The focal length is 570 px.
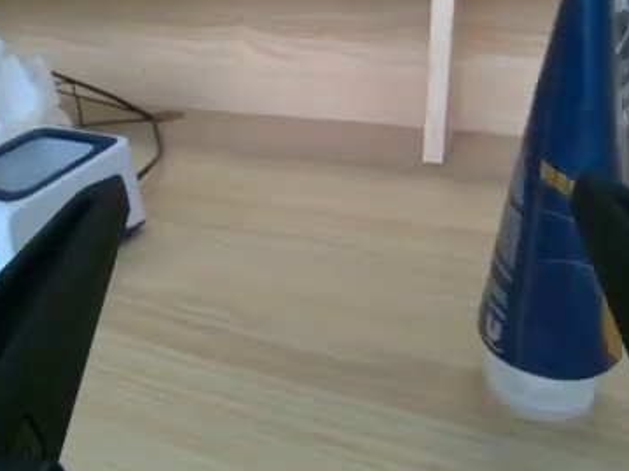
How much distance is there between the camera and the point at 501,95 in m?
0.54

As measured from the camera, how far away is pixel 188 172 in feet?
1.72

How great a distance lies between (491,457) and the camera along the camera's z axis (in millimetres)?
236

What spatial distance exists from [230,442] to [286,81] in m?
0.48

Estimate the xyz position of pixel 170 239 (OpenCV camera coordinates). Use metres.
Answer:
(-0.101, 0.002, 0.409)

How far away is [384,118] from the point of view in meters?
0.62

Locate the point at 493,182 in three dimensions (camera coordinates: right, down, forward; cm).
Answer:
(14.3, -4.2, 45.9)

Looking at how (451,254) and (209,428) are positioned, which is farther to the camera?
(451,254)

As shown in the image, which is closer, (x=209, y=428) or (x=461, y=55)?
(x=209, y=428)

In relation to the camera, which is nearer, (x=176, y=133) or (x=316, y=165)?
(x=316, y=165)

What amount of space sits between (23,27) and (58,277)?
31.70 inches

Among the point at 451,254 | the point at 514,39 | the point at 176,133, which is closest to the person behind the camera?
the point at 451,254

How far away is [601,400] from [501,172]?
0.25 m

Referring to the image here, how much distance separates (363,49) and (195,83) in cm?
22.3

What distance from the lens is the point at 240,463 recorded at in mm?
241

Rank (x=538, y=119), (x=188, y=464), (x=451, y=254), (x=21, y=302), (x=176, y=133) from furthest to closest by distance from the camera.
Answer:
(x=176, y=133)
(x=451, y=254)
(x=188, y=464)
(x=538, y=119)
(x=21, y=302)

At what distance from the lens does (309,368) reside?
28.7cm

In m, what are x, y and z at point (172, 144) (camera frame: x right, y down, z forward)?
(-0.147, -0.095, 0.598)

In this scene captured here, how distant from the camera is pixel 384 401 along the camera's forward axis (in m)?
0.27

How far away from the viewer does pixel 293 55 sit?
0.63 metres

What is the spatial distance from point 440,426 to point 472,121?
383 mm

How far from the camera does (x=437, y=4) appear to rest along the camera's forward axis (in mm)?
456

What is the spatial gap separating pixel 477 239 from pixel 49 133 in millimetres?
309
